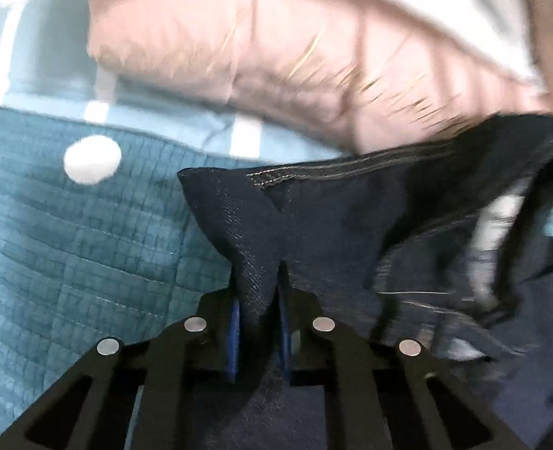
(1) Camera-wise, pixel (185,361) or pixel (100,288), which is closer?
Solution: pixel (185,361)
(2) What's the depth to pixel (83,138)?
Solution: 14.5 centimetres
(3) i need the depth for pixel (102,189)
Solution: 14.3 centimetres
